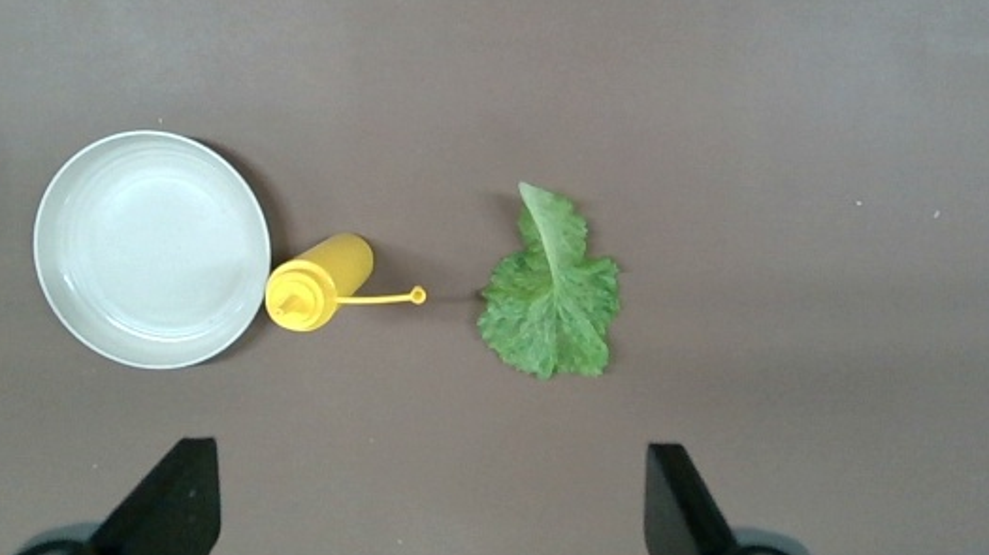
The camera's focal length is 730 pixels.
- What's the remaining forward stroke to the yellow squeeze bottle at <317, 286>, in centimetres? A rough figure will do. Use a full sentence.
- Looking down the gripper's axis, the fingertips are behind the yellow squeeze bottle at <317, 286> by 30 cm.
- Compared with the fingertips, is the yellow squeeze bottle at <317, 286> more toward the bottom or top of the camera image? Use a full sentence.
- The yellow squeeze bottle at <317, 286> is closer to the top edge than the fingertips.
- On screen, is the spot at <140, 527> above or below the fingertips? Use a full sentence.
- In the image, the spot at <140, 527> is below the fingertips.
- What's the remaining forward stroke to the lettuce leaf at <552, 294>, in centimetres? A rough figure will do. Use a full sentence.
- Looking down the gripper's axis, the fingertips are behind the lettuce leaf at <552, 294> by 42 cm.
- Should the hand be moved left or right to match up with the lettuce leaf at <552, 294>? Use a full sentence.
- Horizontally, the lettuce leaf at <552, 294> is offset from the gripper to the right.
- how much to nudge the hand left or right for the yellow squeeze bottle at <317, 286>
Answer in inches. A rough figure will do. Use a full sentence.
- The left-right offset of the yellow squeeze bottle at <317, 286> with respect to the end effector is 4 in left.
